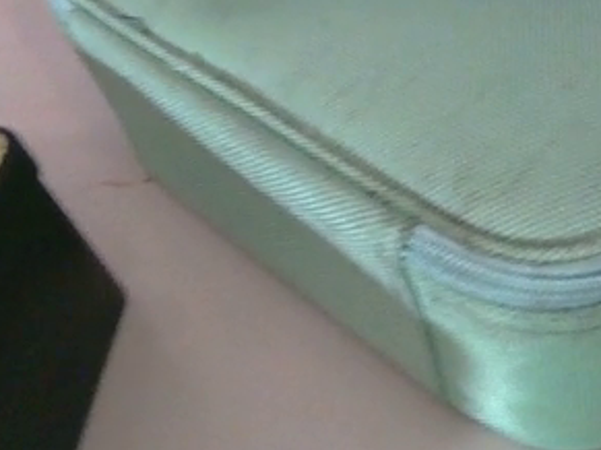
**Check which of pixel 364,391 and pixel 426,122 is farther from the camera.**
Pixel 364,391

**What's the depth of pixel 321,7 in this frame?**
23 cm

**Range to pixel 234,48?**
23 cm

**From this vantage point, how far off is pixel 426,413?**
25 cm

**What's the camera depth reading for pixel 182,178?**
29 cm

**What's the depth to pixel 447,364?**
22 cm

